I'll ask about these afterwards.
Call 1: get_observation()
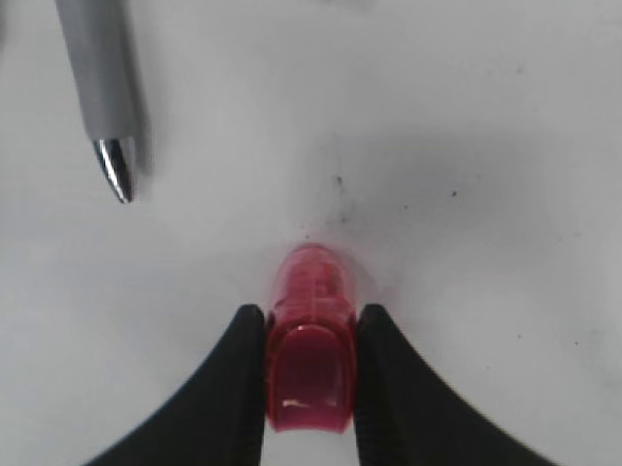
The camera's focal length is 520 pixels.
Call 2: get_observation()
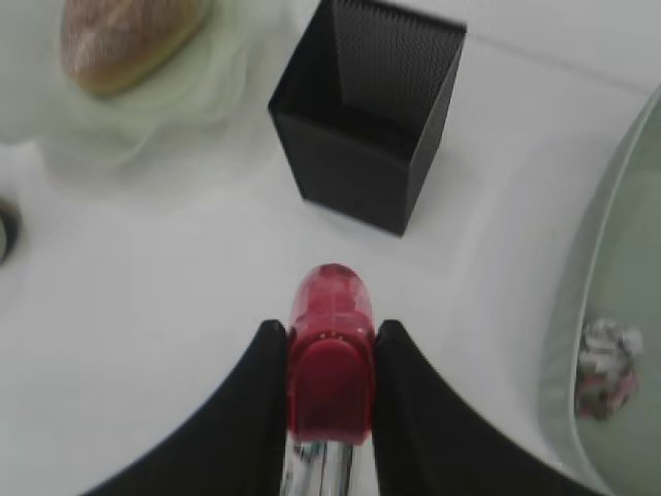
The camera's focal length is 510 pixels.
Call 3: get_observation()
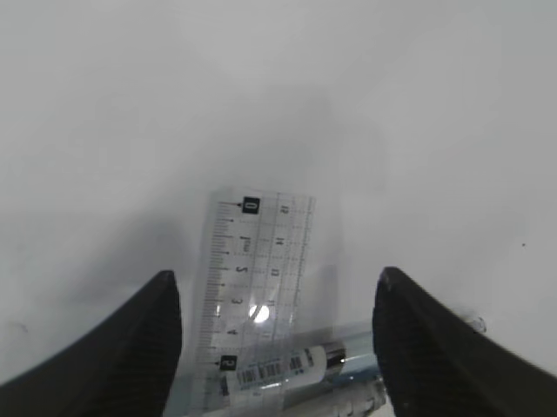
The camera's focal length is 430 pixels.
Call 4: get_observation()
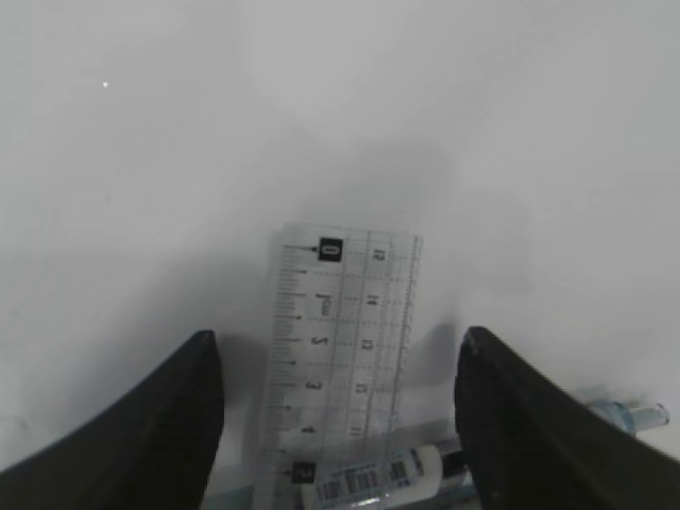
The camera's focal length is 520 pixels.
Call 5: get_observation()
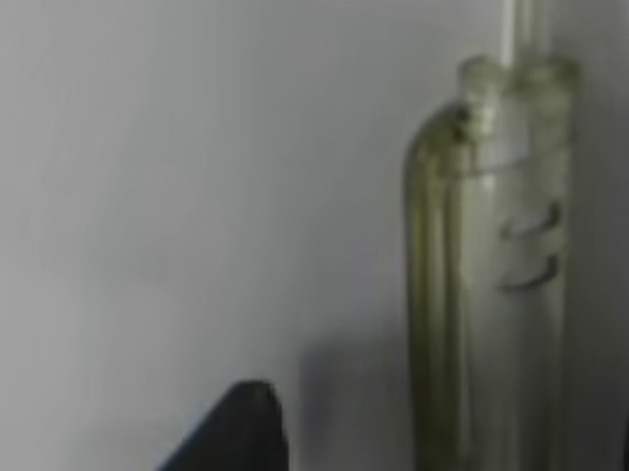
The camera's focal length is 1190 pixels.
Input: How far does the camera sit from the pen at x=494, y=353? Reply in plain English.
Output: Relative to the camera, the pen at x=494, y=353 sits at a depth of 109 mm.
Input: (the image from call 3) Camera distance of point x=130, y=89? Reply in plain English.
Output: In camera coordinates, point x=130, y=89 has a depth of 130 mm.
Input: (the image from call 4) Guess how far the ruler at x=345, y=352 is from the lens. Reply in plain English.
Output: The camera's distance to the ruler at x=345, y=352 comes out to 123 mm.
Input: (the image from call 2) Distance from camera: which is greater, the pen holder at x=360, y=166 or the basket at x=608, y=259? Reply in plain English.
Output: Given the pen holder at x=360, y=166 and the basket at x=608, y=259, the farther one from the lens is the basket.
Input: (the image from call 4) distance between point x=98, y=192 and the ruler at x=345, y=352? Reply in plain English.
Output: The Euclidean distance from point x=98, y=192 to the ruler at x=345, y=352 measures 66 mm.
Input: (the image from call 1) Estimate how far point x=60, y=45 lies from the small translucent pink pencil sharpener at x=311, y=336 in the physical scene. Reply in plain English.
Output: In the real scene, the small translucent pink pencil sharpener at x=311, y=336 and point x=60, y=45 are separated by 87 mm, point to point.
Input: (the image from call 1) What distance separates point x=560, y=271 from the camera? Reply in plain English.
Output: The z-distance from the camera to point x=560, y=271 is 135 mm.
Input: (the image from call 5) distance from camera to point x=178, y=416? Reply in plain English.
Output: Point x=178, y=416 is at a depth of 129 mm.
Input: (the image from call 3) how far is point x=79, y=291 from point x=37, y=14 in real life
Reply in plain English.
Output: The real-world distance between point x=37, y=14 and point x=79, y=291 is approximately 83 mm.
